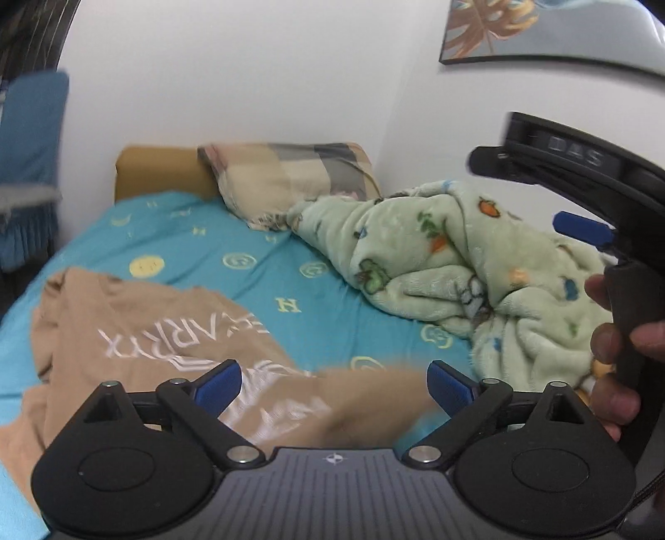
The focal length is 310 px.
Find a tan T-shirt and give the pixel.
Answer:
[137, 345]

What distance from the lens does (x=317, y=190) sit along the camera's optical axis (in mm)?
990

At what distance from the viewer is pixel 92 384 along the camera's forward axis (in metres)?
0.224

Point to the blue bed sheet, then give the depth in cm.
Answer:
(233, 245), 62.7 cm

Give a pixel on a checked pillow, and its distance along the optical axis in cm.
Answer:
(291, 175), 96.4 cm

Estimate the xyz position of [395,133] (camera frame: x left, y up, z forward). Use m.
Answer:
(-0.275, 0.720, 1.275)

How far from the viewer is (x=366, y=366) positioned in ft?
1.319

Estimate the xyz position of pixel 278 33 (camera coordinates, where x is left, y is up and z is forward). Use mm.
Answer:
(228, 1041, 916)

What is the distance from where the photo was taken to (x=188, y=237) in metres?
0.610

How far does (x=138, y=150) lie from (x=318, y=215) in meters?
0.765

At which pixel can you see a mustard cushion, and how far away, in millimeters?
(158,170), 902 millimeters

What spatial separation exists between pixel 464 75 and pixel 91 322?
126.5cm

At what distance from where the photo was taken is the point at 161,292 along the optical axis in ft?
1.100

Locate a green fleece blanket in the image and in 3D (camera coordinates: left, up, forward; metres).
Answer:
(437, 258), at (-0.190, 0.060, 0.555)

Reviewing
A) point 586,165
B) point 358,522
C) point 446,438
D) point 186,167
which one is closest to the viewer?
point 358,522

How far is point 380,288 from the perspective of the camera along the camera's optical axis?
0.572 m

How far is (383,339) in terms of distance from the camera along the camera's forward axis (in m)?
0.477

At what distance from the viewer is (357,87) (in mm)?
1160

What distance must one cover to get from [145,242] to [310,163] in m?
0.667

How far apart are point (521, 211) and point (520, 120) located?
78.2 cm

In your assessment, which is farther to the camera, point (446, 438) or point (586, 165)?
point (586, 165)

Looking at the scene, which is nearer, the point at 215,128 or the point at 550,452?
the point at 550,452
